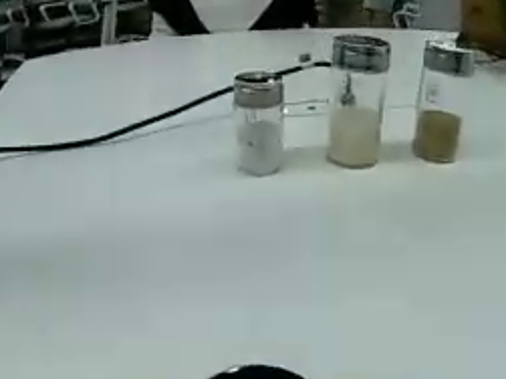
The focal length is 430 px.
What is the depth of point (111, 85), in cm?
65.6
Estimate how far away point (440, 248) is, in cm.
30.3
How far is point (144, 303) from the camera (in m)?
0.258
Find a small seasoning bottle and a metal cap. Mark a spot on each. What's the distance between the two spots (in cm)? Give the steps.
Small seasoning bottle: at (257, 89), depth: about 35.4 cm
Metal cap: at (355, 51), depth: about 34.8 cm
Gap in the image plane: about 9.4 cm
Depth gap = 35.4 - 34.8 = 0.6 cm
Straight-line distance = sqrt(gap in the image plane^2 + depth gap^2) = sqrt(9.4^2 + 0.6^2) = 9.4 cm
